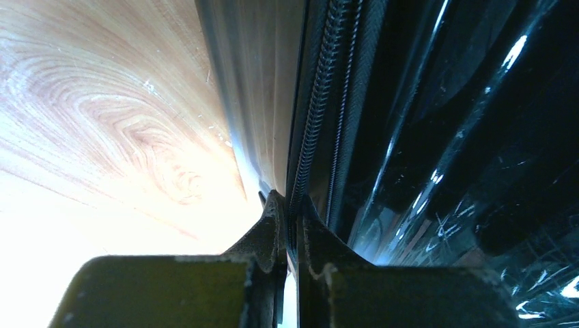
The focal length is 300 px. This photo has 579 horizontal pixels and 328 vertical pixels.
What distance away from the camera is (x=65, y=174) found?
6.60 inches

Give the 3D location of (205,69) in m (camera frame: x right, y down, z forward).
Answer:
(-0.056, -0.061, 0.184)

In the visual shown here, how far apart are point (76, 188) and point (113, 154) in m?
0.029

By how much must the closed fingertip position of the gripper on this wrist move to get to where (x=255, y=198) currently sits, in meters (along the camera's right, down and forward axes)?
(-0.041, 0.016, 0.162)

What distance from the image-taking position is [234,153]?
0.246 meters

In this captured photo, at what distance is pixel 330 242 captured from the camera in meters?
0.087

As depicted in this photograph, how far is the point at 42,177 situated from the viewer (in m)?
0.160

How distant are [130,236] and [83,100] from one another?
12.2 cm

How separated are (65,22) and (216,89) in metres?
0.086

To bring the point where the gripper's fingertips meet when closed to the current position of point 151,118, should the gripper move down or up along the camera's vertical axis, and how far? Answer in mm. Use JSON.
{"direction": "up", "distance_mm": 47}

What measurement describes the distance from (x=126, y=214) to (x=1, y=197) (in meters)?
0.071

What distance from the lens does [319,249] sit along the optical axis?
3.24 inches

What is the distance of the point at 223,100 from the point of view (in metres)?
0.198

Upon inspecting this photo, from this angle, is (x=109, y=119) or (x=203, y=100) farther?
(x=203, y=100)

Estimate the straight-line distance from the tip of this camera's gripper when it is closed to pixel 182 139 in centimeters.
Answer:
10.3

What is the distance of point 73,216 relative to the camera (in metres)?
0.187

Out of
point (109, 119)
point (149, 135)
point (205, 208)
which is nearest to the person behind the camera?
point (109, 119)

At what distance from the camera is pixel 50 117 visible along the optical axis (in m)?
0.144

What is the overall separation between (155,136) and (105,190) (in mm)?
48

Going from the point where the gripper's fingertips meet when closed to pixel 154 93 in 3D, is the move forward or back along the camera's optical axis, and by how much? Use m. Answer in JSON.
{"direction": "forward", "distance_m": 0.023}

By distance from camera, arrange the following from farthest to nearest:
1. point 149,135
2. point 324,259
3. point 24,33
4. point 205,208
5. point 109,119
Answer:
point 205,208
point 149,135
point 109,119
point 24,33
point 324,259

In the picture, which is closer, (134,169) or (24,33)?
(24,33)

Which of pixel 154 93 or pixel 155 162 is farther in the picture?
pixel 155 162

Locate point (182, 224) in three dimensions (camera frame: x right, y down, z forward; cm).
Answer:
(-10.1, 5.2, 26.5)

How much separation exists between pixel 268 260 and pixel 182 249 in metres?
0.246

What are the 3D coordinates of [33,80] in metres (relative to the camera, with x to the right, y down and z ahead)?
(-0.118, -0.039, 0.131)

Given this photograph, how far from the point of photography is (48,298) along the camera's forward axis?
0.215m
